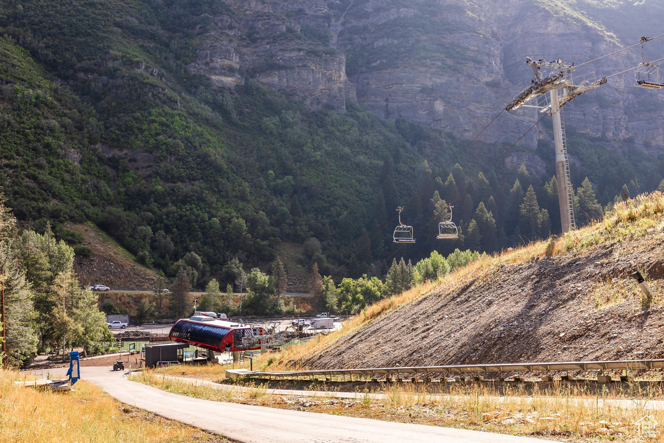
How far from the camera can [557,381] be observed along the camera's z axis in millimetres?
8602

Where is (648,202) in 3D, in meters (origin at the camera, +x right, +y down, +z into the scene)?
(9.67, -0.57, 13.66)

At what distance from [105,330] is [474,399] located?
144ft

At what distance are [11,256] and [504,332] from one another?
35.1 m

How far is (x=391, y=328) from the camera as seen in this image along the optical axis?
57.2 ft

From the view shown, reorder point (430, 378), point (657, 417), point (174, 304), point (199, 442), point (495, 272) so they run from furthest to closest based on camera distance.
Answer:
point (174, 304) → point (495, 272) → point (430, 378) → point (199, 442) → point (657, 417)

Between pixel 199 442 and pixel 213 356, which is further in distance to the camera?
pixel 213 356

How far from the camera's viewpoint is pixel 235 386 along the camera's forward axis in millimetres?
19266

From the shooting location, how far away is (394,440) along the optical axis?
626 cm

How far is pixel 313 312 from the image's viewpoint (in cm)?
7344

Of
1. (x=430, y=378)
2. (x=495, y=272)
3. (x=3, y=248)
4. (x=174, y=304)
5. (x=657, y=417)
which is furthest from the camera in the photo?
(x=174, y=304)

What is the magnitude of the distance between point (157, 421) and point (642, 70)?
18536mm

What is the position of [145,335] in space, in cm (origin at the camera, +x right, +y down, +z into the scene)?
(-2229, 1357, 5353)

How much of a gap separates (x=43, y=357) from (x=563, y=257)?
4326 cm

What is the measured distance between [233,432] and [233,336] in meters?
31.1

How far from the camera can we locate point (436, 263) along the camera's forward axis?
220 feet

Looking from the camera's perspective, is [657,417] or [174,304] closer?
[657,417]

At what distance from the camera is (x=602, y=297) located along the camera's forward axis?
35.1ft

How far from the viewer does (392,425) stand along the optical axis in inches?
301

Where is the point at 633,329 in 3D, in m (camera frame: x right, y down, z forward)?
(6.06, 2.17, 9.01)

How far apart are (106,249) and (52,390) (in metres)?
67.3

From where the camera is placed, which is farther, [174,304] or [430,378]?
[174,304]

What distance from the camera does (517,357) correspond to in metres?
10.6
